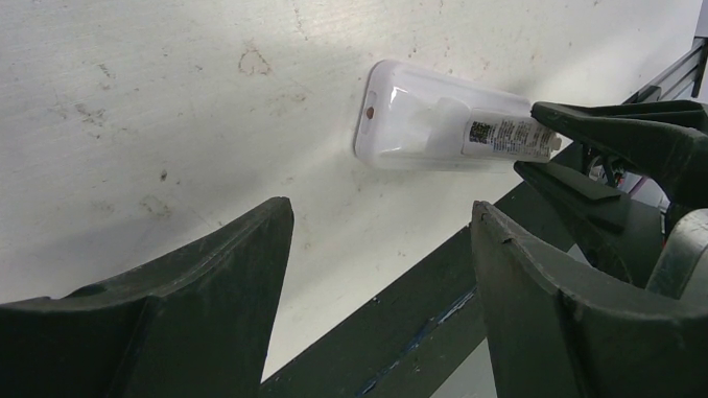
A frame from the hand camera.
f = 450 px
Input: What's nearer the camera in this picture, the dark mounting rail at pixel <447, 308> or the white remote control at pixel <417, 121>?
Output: The nearer one is the white remote control.
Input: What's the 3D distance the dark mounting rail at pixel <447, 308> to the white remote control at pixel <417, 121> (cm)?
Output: My estimate is 17.1 cm.
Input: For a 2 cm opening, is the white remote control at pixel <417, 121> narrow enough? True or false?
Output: False
